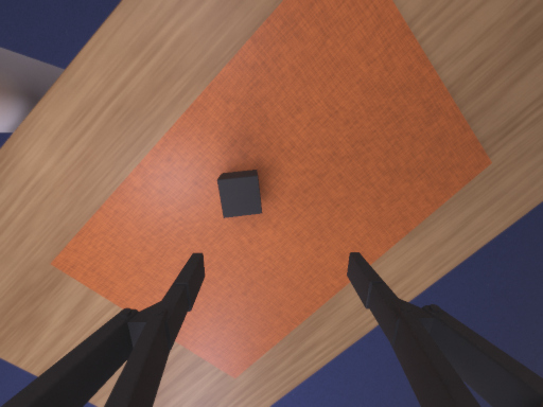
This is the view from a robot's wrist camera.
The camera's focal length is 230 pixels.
The additional distance from the camera to the surface at <393, 285>, beyond the cube at <240, 193>, is 10.8 centimeters.
The additional distance from the camera to the surface at <492, 288>, beyond the surface at <59, 232>, is 114.3 centimeters.
The additional distance from the camera to the surface at <493, 331>, beyond the surface at <49, 272>, is 123.9 centimeters.
The additional distance from the camera to the surface at <523, 217>, beyond the surface at <25, 321>, is 97.9 centimeters.
The distance of the surface at <59, 232> from the surface at <25, 321> is about 14.7 centimeters.
